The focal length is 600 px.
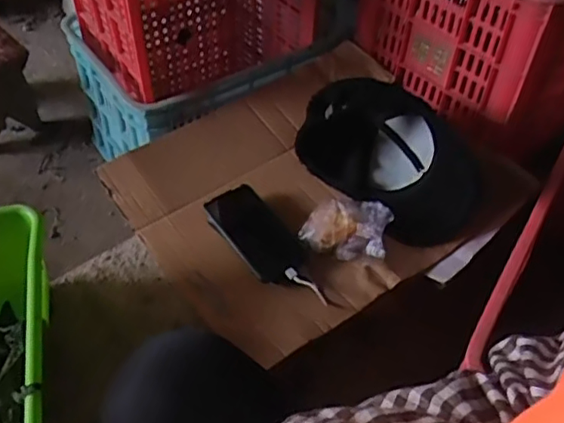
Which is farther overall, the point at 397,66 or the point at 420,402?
the point at 397,66

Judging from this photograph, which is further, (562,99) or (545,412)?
(562,99)

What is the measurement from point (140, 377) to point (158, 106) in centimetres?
64.6

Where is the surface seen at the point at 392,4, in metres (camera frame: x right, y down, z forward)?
(0.183, -0.345, 1.006)

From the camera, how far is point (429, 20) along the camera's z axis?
3.113 feet

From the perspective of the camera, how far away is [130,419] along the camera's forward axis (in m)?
0.442

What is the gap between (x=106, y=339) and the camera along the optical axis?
29.75 inches

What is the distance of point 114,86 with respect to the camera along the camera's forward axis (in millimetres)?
1029

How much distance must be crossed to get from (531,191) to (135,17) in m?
0.645

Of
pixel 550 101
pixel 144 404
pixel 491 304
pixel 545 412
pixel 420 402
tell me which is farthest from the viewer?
pixel 550 101

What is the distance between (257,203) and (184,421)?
47.3 centimetres

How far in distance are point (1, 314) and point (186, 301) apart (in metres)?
0.248

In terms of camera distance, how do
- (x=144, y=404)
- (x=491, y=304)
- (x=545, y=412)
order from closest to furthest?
1. (x=545, y=412)
2. (x=144, y=404)
3. (x=491, y=304)

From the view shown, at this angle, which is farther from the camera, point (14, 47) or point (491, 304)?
point (14, 47)

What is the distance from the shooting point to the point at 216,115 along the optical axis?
101.7 cm

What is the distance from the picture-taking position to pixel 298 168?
3.101 feet

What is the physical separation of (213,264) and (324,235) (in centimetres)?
16.3

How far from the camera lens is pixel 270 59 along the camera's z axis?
1.334m

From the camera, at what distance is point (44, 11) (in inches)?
72.07

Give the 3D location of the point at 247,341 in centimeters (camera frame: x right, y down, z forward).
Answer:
(-4.4, 16.5, 76.1)

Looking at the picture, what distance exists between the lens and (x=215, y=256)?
32.66 inches

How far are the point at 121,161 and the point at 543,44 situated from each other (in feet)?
2.067

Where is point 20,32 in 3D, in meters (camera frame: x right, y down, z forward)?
(-0.744, -0.508, 1.664)
